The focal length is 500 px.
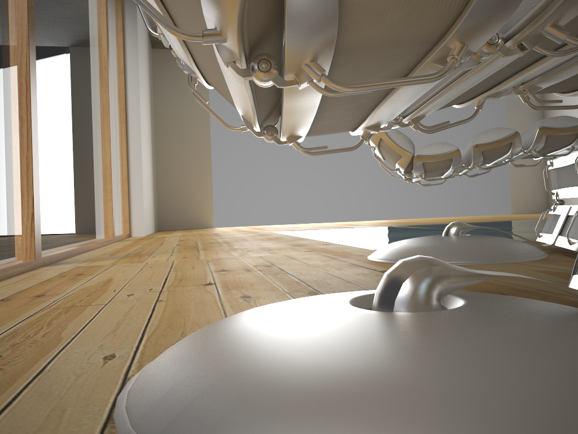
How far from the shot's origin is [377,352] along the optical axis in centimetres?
36

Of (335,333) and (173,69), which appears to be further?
(173,69)

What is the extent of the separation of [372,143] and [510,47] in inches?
43.7

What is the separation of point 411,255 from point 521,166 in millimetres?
596

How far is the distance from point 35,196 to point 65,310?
1.05 meters

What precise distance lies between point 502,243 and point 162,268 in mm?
1023

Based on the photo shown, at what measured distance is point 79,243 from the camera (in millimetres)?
2574

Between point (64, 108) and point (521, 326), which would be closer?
point (521, 326)

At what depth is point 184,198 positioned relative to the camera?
6773 millimetres

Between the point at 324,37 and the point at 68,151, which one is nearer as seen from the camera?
the point at 324,37

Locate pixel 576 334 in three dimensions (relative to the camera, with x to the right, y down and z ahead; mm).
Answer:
(224, 103, 390)

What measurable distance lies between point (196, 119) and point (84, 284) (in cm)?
578

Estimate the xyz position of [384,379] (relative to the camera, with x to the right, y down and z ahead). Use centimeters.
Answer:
(6, 11, 32)

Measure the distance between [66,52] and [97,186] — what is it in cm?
95

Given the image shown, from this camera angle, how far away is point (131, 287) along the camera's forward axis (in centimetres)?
116

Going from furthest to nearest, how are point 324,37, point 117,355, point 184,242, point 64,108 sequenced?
point 184,242
point 64,108
point 117,355
point 324,37

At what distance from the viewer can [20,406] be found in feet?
1.43

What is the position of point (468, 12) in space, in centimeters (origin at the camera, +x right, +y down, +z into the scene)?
(10, -11, 28)

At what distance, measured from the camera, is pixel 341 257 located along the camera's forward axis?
5.55ft

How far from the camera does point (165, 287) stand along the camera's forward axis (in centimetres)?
114

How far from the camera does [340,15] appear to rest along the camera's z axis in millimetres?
278

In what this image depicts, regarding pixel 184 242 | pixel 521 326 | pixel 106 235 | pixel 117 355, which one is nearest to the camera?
pixel 521 326

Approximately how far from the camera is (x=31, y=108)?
178 cm
